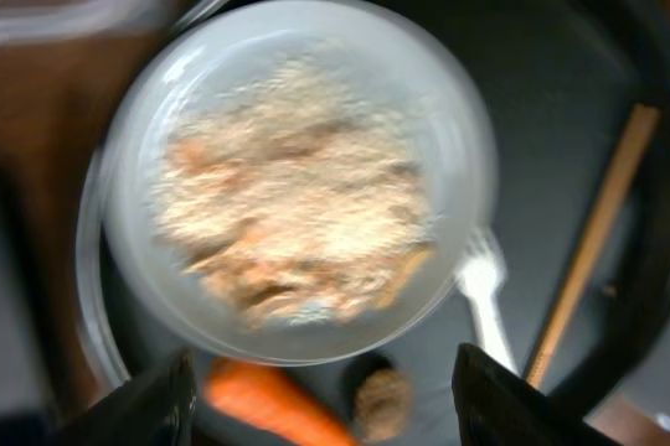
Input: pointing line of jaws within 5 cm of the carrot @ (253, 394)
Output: No
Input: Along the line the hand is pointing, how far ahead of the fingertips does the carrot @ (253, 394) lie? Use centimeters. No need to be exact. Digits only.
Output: 9
